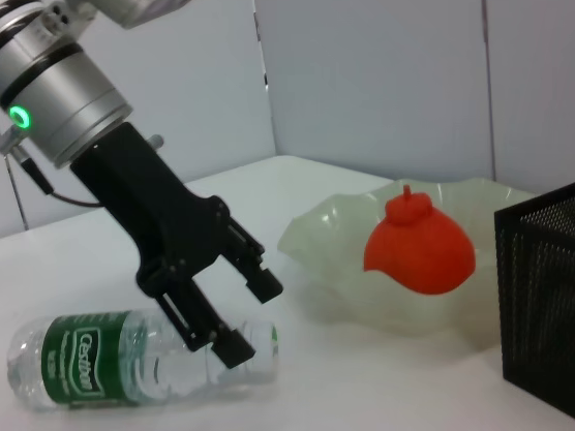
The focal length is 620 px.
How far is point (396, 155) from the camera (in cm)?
81.7
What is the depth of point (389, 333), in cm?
45.6
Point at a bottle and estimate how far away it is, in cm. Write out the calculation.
Pixel: (114, 358)
Endpoints: (7, 365), (277, 350)
Size in the image = sqrt((277 - 7)^2 + (365 - 350)^2) = 270 px
Real size ≈ 18.3 cm
Distance = focal length * real size / size in the image = 620 * 18.3 / 270 = 42.0 cm
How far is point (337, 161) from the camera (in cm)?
92.3
